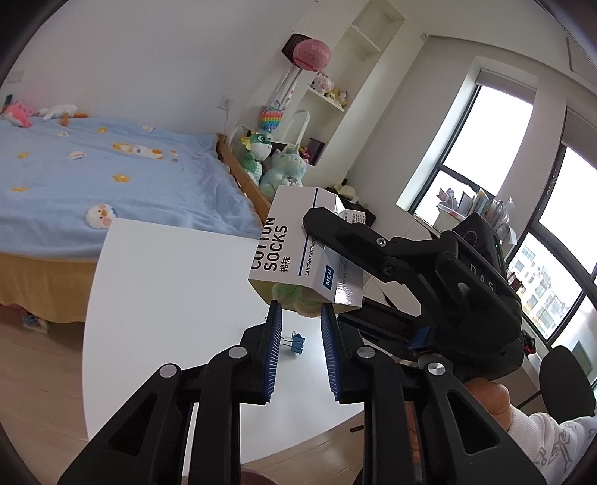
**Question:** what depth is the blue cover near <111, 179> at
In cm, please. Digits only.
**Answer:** 51.1

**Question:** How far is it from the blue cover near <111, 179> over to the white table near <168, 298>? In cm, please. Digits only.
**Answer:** 57.6

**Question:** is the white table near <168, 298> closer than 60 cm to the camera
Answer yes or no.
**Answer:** Yes.

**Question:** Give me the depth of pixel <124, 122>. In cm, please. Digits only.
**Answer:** 88.6

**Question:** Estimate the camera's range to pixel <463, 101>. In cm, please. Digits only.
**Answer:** 120.3

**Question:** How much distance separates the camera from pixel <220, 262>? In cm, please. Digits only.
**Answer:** 37.2

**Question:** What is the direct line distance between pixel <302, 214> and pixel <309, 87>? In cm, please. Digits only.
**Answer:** 151.0

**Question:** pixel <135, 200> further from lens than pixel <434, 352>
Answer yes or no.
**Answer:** Yes.

